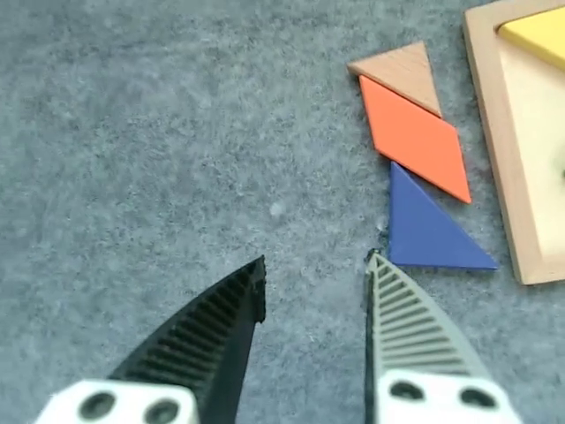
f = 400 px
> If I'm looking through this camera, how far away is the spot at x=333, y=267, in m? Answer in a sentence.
In this image, the depth of the spot at x=333, y=267 is roughly 0.198 m.
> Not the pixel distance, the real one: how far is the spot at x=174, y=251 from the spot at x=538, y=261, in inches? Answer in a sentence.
In the real scene, the spot at x=174, y=251 and the spot at x=538, y=261 are separated by 6.8 in, point to point.
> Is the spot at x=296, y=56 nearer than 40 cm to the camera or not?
Yes.
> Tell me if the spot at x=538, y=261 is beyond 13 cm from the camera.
Yes.
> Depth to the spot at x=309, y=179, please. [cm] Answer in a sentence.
The spot at x=309, y=179 sits 19.7 cm from the camera.
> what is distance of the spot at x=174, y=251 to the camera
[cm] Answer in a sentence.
The depth of the spot at x=174, y=251 is 21.4 cm.
